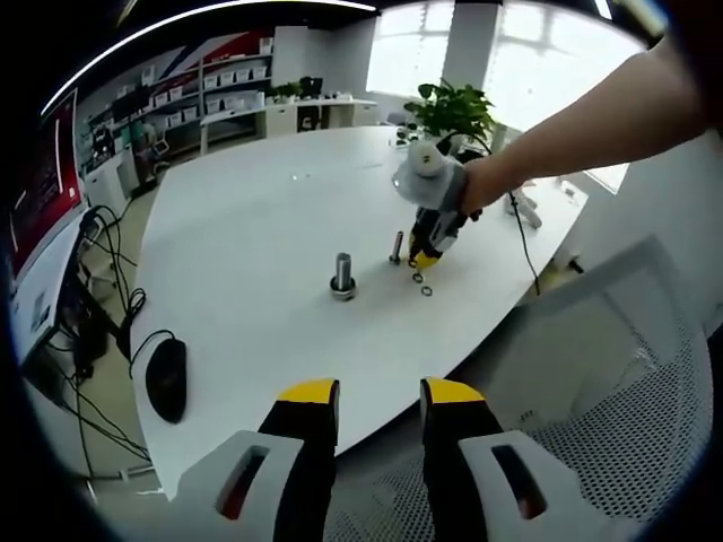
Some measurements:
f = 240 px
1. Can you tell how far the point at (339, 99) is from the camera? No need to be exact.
Approx. 2898 mm.
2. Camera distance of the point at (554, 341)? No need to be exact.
Approx. 241 mm.
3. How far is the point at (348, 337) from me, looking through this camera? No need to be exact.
Approx. 290 mm.
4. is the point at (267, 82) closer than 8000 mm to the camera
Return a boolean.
True
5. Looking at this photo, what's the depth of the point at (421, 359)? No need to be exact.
Approx. 279 mm.
